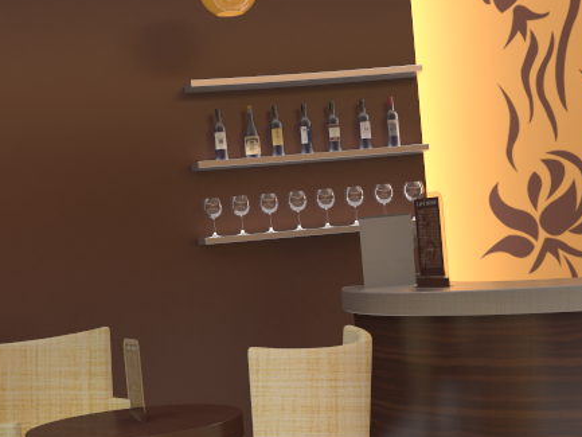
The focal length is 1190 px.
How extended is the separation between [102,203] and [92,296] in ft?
1.70

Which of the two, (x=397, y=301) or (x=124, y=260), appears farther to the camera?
(x=124, y=260)

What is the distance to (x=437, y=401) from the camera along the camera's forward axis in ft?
16.1

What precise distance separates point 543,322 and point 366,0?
299cm

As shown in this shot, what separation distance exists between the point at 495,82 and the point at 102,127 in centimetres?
259

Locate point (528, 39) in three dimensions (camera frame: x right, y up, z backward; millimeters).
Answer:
(1518, 1137, -7660)

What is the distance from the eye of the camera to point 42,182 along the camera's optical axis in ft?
21.5

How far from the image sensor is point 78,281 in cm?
659

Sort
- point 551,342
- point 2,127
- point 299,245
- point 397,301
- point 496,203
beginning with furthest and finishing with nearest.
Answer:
point 496,203, point 299,245, point 2,127, point 397,301, point 551,342

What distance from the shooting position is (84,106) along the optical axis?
6647mm

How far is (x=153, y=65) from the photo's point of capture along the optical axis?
6.78m

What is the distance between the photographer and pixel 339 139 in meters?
6.82

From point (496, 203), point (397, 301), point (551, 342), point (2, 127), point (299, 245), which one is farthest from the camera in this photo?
point (496, 203)

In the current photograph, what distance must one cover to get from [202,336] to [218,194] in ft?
2.69

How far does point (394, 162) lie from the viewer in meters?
6.98

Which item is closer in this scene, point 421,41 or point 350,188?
point 350,188

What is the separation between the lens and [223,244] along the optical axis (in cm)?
684

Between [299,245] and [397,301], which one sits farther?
[299,245]

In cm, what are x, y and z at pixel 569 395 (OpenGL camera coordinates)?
(106, -68, -452)

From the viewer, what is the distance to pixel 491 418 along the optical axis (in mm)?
4711

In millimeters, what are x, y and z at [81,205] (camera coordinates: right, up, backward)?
(-1160, 72, -6618)

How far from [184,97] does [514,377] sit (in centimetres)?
294

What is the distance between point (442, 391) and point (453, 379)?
8cm
